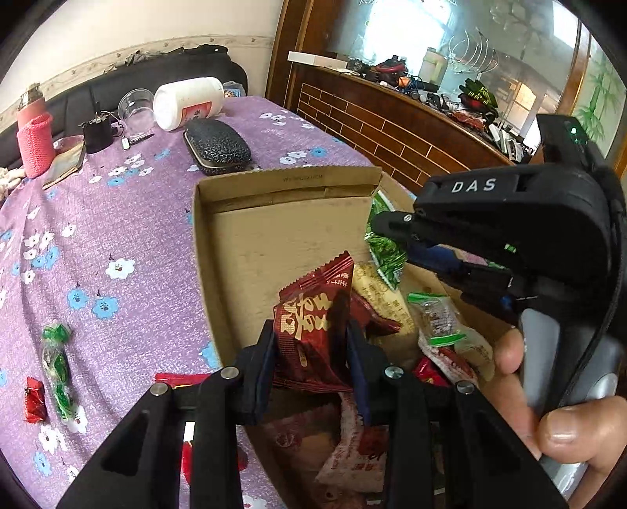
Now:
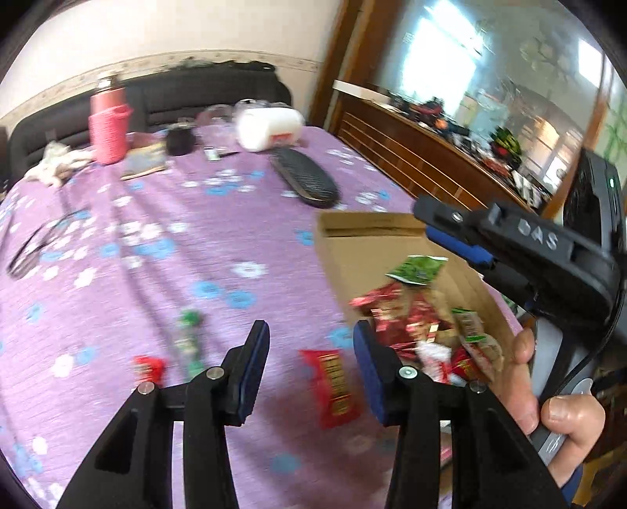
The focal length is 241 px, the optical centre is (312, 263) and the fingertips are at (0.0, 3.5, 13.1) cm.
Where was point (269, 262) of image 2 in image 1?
[145, 255]
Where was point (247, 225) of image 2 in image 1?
[133, 213]
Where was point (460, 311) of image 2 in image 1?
[423, 297]
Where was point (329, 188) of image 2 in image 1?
[236, 151]
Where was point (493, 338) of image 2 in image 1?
[478, 335]
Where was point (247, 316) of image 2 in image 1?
[108, 328]
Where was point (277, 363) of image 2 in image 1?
[131, 392]
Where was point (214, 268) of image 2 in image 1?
[89, 271]
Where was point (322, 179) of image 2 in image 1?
[230, 143]
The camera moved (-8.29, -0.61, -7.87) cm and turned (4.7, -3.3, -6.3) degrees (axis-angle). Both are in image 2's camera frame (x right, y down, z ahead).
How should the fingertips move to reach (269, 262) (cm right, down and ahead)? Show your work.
In image 1: (145, 255)
Lens distortion: too large to triangulate
Estimated depth ≈ 25.0 cm
Right of the camera = (x - centre x) * depth / focal length = (269 - 312) * 25.0 / 241 = -4.5 cm
Down from the camera = (y - centre y) * depth / focal length = (262 - 263) * 25.0 / 241 = -0.1 cm
From the fingertips = (right, down, depth) - fingertips = (-4.5, -0.1, 25.0) - (0.0, 3.5, 13.1) = (-4.5, -3.6, 11.9) cm
Between the fingers? no
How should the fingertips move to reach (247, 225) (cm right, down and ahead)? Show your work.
In image 1: (133, 213)
Lens distortion: too large to triangulate
Estimated depth ≈ 28.0 cm
Right of the camera ≈ -7.8 cm
Down from the camera ≈ -4.6 cm
From the fingertips = (right, down, depth) - fingertips = (-7.8, -4.6, 28.0) - (0.0, 3.5, 13.1) = (-7.8, -8.1, 14.9) cm
Between the fingers? no
